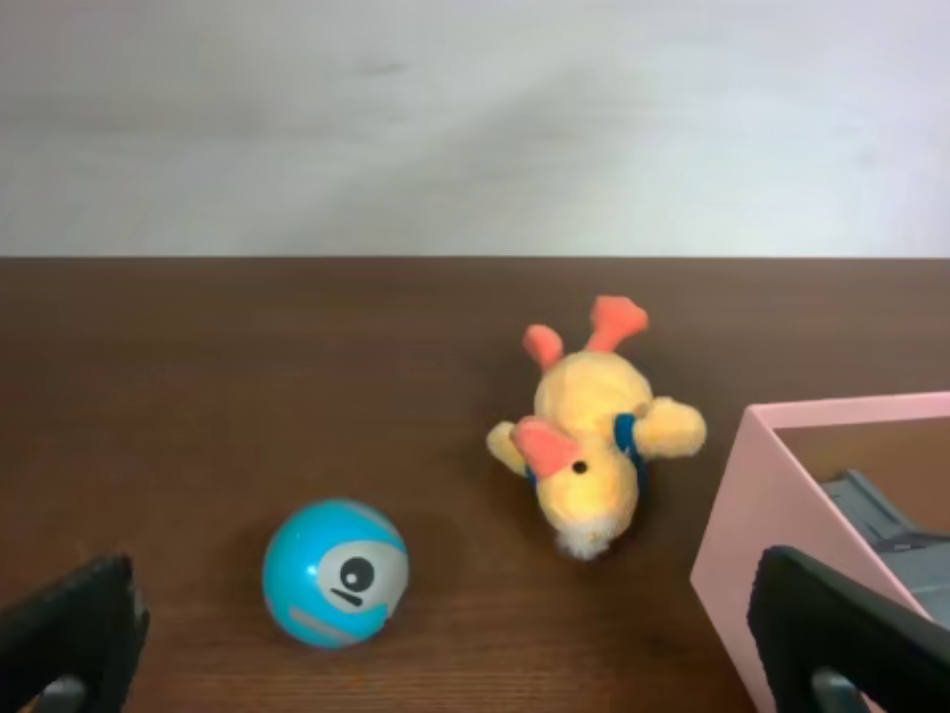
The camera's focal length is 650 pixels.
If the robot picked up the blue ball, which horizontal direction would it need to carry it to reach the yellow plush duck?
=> right
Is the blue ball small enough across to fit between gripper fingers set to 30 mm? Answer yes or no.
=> No
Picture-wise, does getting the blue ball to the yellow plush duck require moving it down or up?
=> up
